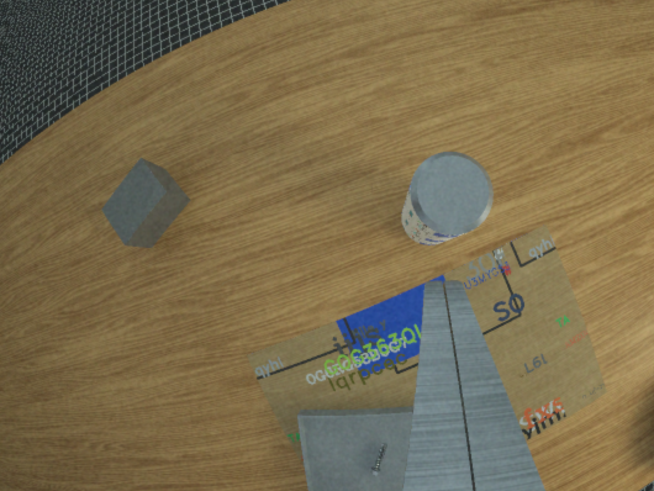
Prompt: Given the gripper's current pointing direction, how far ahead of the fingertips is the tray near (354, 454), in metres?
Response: Close to 0.006 metres.

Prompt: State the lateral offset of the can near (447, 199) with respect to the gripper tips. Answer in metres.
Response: It comes to 0.017 metres to the right.

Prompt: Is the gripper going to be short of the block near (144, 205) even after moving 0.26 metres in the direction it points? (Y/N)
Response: N.

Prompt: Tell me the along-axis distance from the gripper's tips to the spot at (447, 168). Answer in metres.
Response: 0.099 metres along the approach axis.

